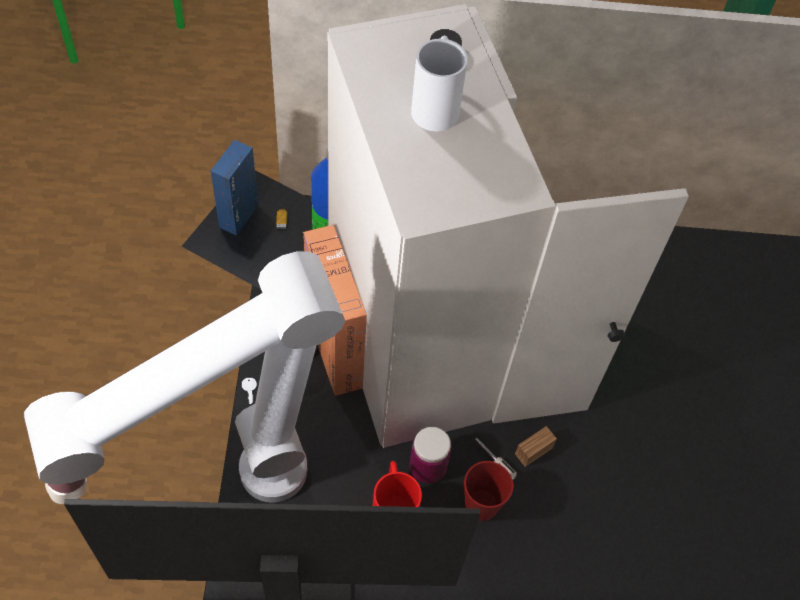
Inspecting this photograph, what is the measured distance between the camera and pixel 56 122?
3544 millimetres

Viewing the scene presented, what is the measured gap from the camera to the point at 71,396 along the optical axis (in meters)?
1.580

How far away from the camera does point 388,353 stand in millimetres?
1724

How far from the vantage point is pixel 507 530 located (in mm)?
1960

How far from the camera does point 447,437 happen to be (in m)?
1.926

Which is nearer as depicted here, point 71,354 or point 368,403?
point 368,403

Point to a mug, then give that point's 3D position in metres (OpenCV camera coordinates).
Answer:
(438, 91), at (0.051, -0.276, 1.456)

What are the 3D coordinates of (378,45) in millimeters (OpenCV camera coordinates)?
(-31, -371, 1602)

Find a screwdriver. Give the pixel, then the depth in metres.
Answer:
[498, 459], 2.007 metres

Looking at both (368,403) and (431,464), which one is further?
(368,403)

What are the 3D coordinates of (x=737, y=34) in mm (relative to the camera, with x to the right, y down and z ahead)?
(660, -520, 2151)

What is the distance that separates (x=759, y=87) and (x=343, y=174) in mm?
1011

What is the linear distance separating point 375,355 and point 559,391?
0.363m

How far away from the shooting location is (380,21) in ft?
5.334

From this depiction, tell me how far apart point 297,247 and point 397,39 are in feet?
2.356

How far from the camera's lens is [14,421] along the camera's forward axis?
9.886ft

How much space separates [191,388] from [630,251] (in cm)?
65.7

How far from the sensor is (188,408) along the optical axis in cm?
306.1

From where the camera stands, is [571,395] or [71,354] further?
[71,354]
